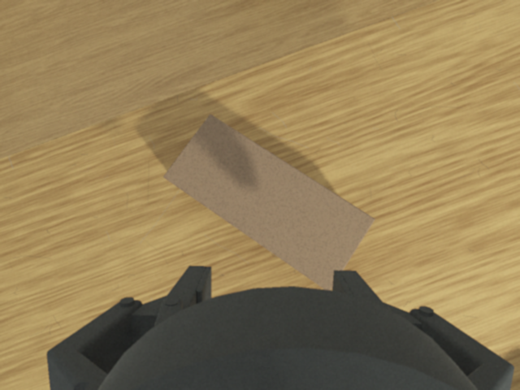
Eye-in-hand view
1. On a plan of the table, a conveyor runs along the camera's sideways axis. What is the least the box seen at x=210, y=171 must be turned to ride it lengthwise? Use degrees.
35
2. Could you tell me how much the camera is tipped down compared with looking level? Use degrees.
79
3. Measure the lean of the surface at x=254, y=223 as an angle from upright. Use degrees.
90
